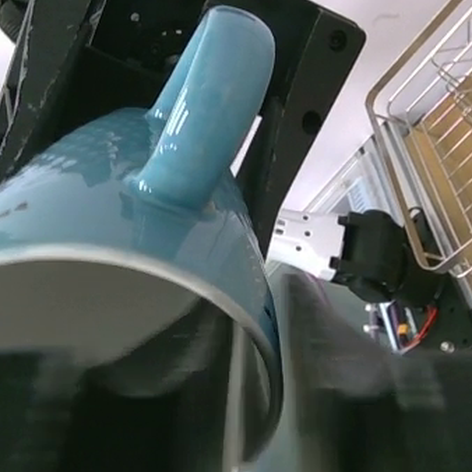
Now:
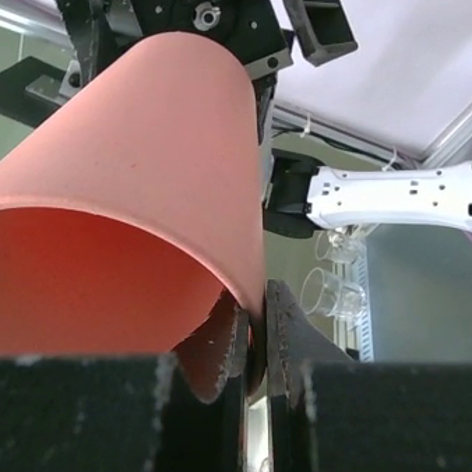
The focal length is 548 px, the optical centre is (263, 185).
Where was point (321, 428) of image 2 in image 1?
on the gripper
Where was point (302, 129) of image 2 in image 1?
hidden
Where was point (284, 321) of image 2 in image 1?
on the gripper
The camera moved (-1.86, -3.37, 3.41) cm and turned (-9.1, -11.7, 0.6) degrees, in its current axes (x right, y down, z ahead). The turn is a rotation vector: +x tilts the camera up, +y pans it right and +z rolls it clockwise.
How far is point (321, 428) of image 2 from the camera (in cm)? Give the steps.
Same point in image 1: it moves with the camera, so can't triangulate
Depth ≈ 4.0 cm
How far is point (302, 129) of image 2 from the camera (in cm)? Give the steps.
Same point in image 1: hidden, so can't triangulate
Depth ≈ 90.1 cm
